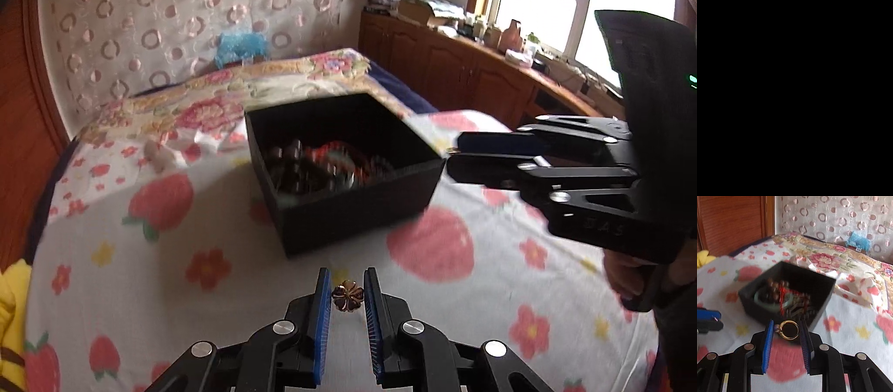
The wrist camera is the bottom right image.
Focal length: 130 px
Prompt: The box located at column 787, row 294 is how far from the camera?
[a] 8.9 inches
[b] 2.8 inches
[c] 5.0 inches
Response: a

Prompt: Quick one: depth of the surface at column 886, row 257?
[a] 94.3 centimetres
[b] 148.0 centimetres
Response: b

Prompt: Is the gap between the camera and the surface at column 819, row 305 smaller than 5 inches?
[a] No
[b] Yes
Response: a

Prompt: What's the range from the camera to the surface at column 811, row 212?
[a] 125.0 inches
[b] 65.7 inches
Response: b

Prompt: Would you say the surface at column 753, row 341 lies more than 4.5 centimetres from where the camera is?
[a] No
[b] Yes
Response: b

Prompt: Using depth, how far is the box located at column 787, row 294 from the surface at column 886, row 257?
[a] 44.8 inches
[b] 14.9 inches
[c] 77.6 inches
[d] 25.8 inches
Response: c

